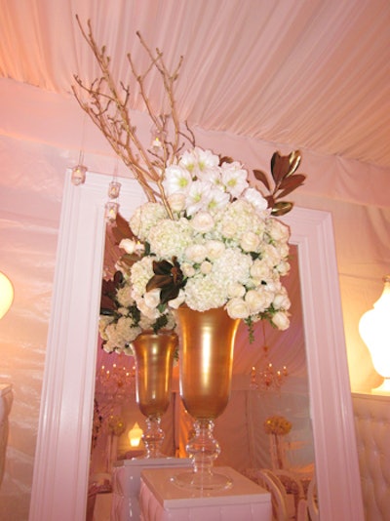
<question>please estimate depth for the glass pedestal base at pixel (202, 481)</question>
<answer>156 cm</answer>
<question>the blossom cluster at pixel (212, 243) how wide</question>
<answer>52 cm</answer>
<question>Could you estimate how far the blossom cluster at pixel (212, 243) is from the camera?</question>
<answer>160 cm</answer>
